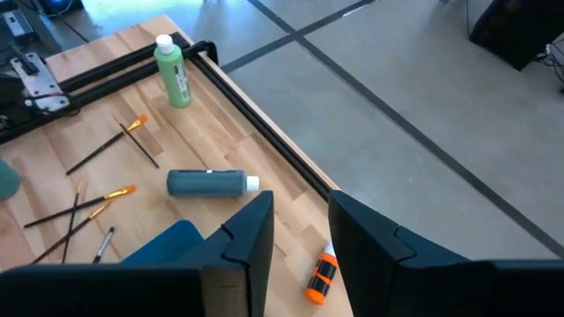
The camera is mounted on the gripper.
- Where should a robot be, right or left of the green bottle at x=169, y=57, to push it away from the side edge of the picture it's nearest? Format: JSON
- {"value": "left"}
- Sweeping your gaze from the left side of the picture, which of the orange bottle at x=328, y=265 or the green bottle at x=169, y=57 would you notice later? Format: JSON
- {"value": "the orange bottle"}
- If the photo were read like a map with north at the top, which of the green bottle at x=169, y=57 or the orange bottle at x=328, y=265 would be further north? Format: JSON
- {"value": "the green bottle"}
